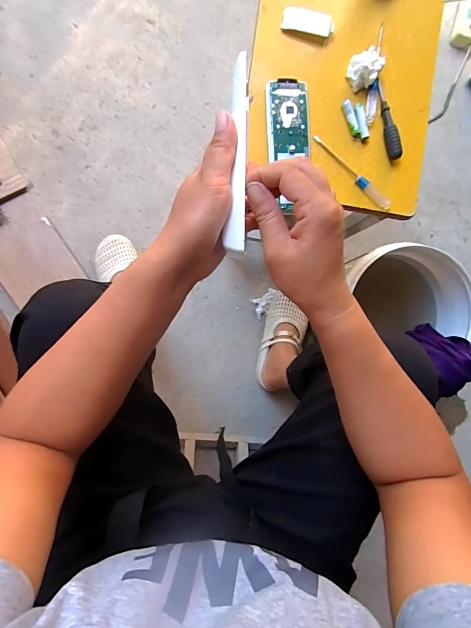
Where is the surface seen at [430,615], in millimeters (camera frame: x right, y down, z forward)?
(123, 191, 214)

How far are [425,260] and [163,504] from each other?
0.64 metres

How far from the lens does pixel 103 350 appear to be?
27.4 cm

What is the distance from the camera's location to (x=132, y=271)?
10.61 inches

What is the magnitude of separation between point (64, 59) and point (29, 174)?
0.28 metres

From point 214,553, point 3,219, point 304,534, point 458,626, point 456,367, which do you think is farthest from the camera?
point 3,219

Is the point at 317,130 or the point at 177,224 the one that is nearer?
the point at 177,224

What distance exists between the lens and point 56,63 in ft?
2.58

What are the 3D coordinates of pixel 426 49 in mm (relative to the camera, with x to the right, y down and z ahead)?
(238, -330, 422)

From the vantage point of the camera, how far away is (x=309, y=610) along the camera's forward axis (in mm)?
211

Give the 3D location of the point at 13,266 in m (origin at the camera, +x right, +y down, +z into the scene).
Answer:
(-0.510, -0.108, 0.776)

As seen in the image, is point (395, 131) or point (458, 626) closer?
point (458, 626)

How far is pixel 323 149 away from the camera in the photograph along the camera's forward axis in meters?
0.41

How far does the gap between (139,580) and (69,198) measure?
0.80 meters

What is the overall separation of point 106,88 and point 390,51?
2.171 feet

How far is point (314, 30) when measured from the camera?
40.4 centimetres

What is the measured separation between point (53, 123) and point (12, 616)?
0.90m

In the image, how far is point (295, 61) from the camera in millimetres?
409

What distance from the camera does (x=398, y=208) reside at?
42.8 centimetres

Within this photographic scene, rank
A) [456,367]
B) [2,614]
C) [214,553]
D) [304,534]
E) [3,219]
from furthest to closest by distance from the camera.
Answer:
1. [3,219]
2. [456,367]
3. [304,534]
4. [214,553]
5. [2,614]

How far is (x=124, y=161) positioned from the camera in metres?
0.82

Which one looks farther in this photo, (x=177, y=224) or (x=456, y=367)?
(x=456, y=367)

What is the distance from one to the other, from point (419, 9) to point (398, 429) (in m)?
0.50
